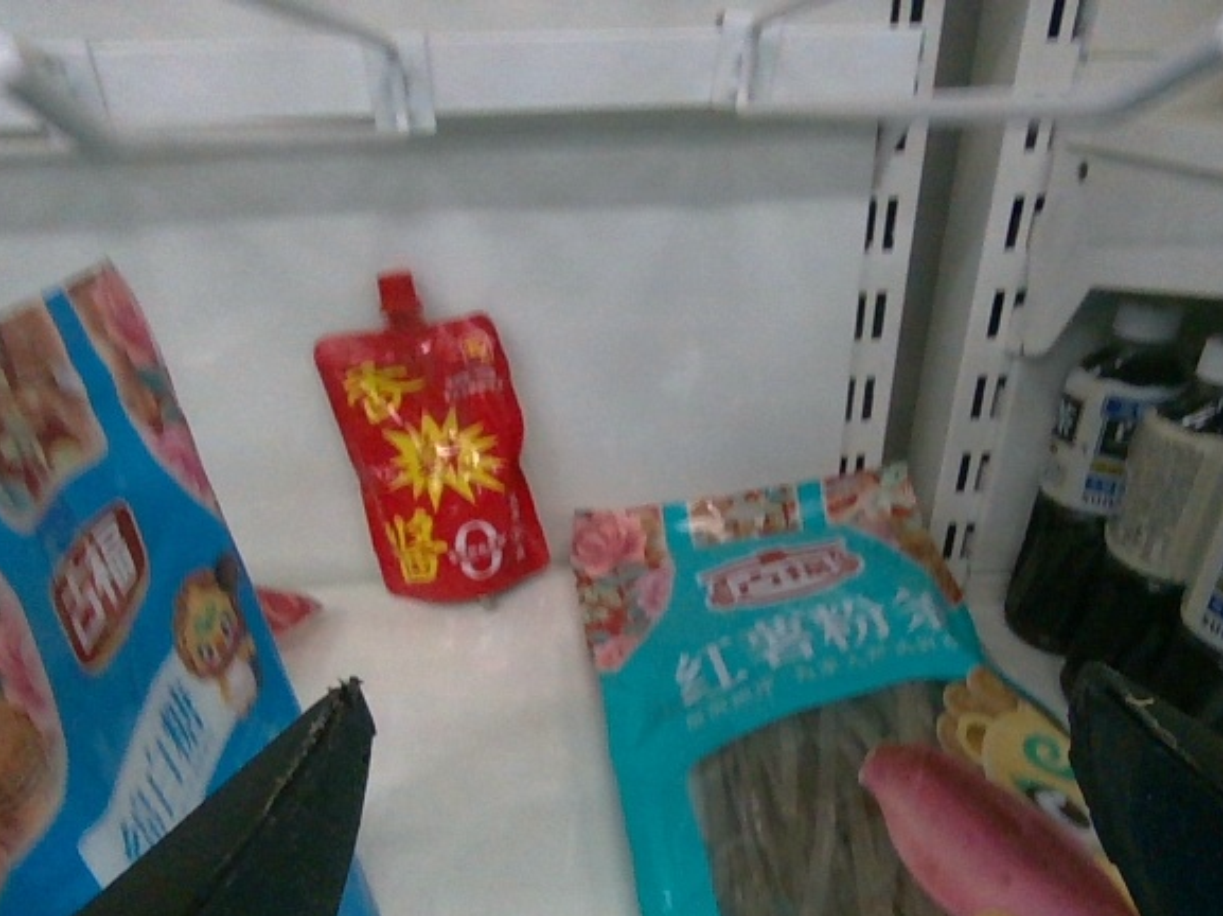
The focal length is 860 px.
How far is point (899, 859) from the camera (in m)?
0.27
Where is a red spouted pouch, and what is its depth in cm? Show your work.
Location: (431, 454)
Edge pixels: (384, 274), (486, 596)
Span in pixels = √((486 - 384)² + (596 - 274)²) = 338 px
True span ≈ 17.4 cm
Depth = focal length · true span / span in pixels = 860 · 17.4 / 338 = 44.3 cm
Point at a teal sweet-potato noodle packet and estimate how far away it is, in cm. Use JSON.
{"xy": [831, 741], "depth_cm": 32.0}
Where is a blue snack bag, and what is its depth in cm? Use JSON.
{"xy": [87, 635], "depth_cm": 18.4}
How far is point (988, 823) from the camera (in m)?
0.28
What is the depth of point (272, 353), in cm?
42.9
